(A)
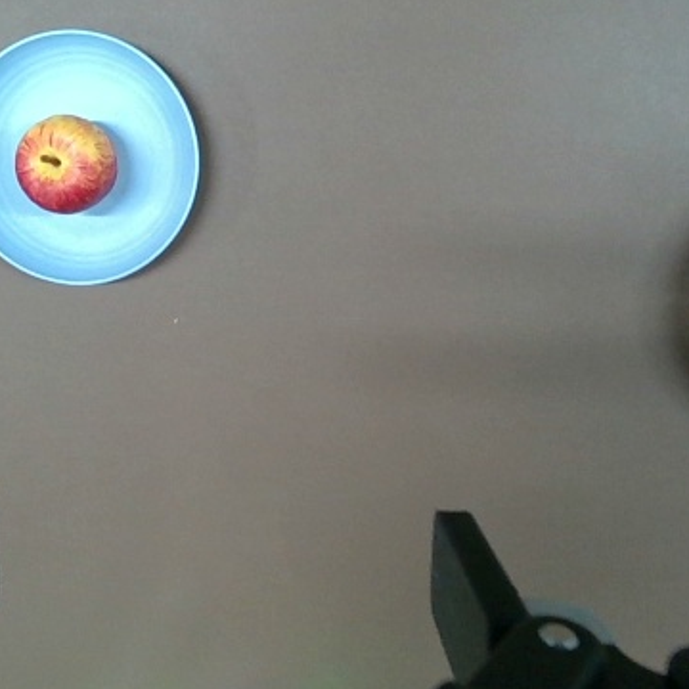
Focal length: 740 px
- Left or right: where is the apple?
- left
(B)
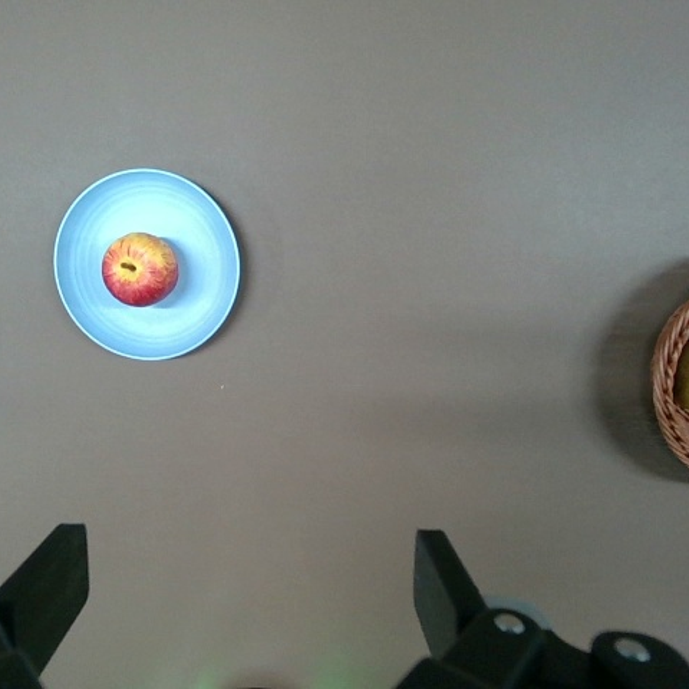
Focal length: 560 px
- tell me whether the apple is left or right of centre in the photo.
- left
